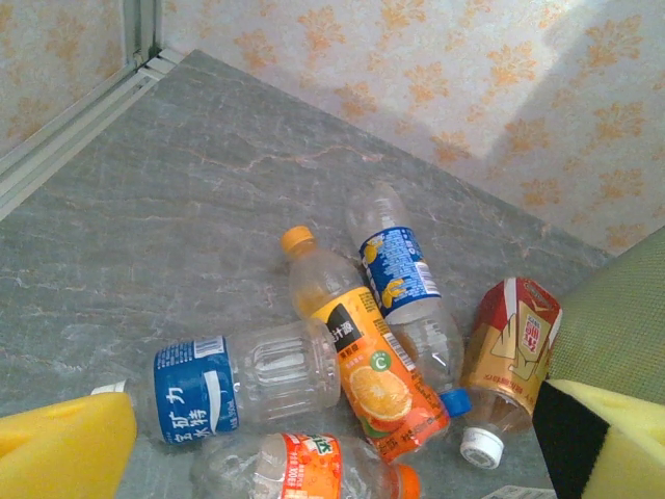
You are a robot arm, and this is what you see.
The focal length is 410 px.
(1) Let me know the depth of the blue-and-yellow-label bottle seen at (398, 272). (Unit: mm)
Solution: It's 371 millimetres away.
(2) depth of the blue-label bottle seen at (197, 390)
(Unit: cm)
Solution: The blue-label bottle seen at (197, 390) sits about 25.3 centimetres away.
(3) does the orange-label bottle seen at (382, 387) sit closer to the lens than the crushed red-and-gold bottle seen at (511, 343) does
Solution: Yes.
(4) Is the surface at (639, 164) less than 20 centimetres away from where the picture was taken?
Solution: No.
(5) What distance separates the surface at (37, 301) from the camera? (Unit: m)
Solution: Maybe 0.306 metres.
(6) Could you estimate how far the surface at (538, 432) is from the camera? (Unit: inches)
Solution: Looks like 3.6 inches.
